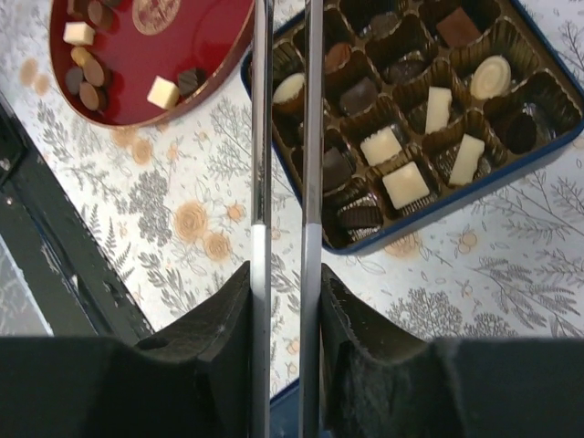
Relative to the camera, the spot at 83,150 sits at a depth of 474 millimetres.
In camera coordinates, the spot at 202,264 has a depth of 388 millimetres.
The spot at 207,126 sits 401 millimetres from the camera.
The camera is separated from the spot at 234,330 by 86 millimetres.
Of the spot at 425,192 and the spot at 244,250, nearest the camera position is the spot at 425,192.
